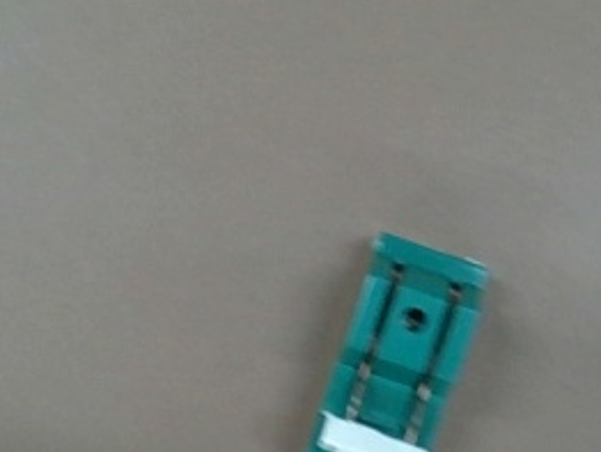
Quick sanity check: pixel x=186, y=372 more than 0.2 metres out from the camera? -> yes
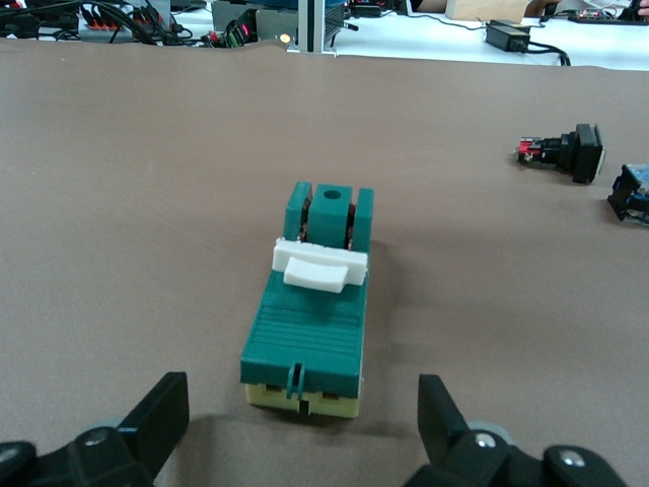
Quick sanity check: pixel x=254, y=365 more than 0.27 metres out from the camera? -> no
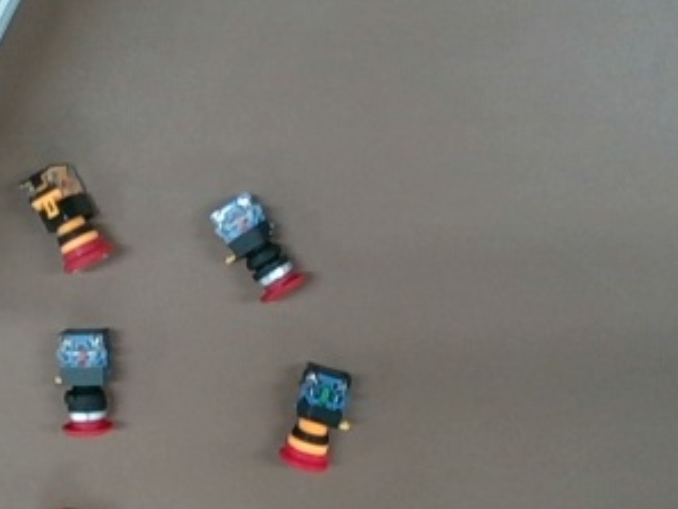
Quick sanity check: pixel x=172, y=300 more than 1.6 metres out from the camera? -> no
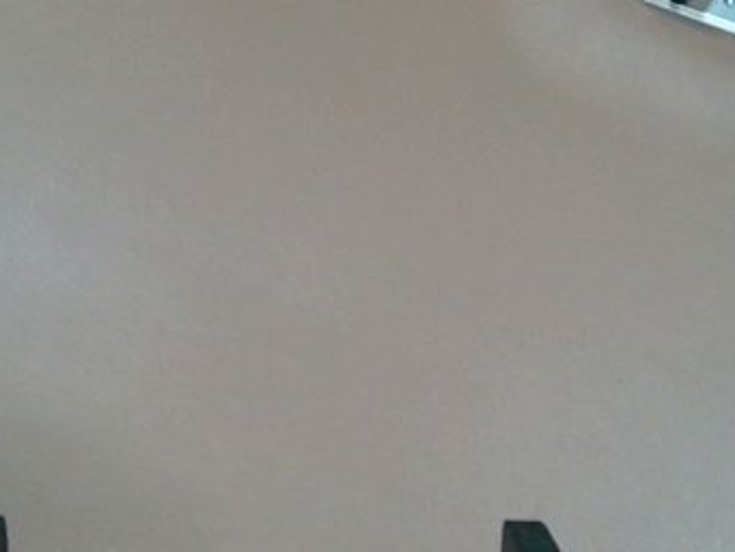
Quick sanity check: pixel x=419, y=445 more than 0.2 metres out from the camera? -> yes
